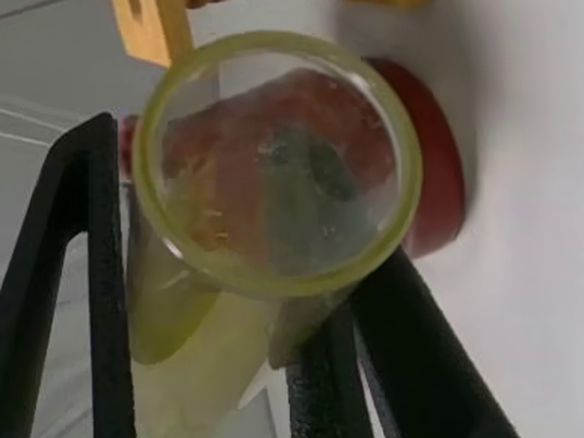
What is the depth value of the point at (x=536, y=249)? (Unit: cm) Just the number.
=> 30.1
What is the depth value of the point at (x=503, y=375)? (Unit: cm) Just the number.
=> 34.3
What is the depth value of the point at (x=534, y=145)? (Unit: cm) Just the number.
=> 28.6
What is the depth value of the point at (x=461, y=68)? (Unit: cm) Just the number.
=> 30.3
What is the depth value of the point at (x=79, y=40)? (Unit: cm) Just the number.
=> 47.4
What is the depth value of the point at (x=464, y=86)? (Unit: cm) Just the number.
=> 30.4
